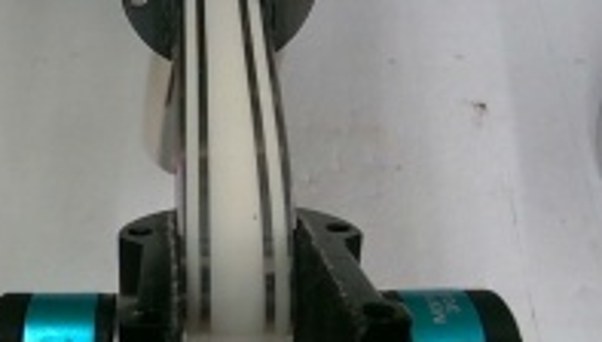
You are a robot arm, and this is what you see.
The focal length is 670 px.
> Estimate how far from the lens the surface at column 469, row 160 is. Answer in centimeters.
around 30.5 cm
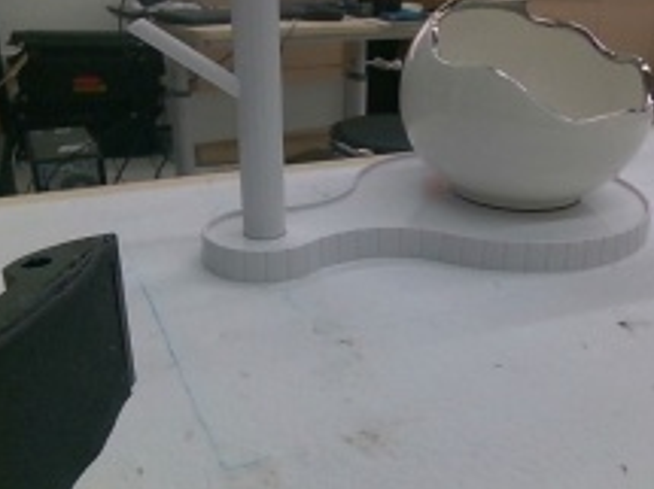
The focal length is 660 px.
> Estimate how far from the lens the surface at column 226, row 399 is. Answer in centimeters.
around 22.4 cm
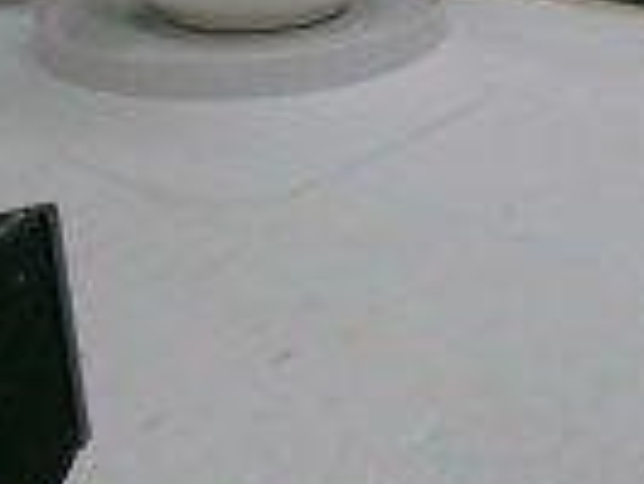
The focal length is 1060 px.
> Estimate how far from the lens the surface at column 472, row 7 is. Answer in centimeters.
around 47.2 cm
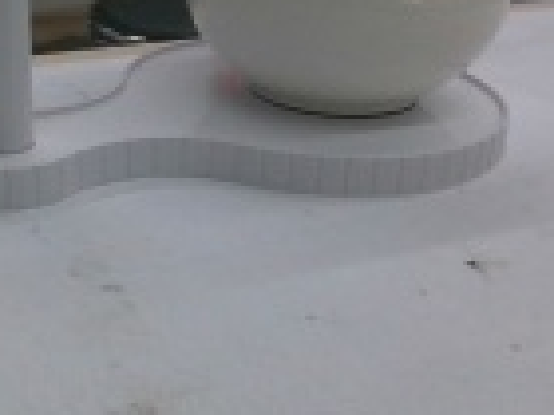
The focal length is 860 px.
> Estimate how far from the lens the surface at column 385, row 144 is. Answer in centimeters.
around 33.6 cm
